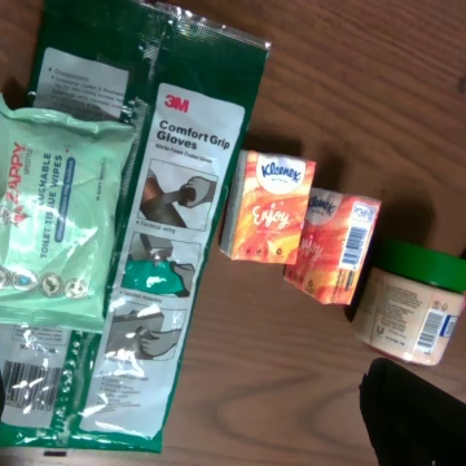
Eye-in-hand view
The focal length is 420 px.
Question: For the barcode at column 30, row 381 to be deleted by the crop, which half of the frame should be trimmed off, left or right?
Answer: left

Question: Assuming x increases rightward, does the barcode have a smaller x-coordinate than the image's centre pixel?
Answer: yes

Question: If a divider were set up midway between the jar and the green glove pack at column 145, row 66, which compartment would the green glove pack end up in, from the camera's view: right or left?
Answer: left

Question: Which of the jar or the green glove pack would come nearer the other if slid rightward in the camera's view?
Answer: the green glove pack

